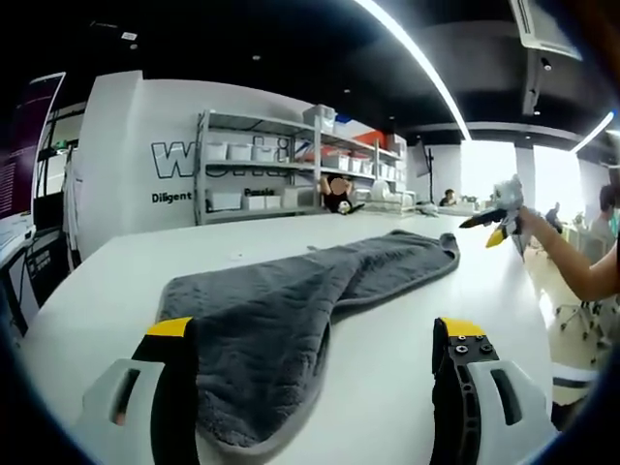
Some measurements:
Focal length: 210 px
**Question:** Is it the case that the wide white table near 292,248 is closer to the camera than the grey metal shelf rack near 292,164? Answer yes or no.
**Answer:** Yes

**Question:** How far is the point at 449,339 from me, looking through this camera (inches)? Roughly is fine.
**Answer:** About 3 inches from the camera.

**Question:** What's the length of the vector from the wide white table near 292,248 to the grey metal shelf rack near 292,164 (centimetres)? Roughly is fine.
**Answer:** Straight line: 215 centimetres.

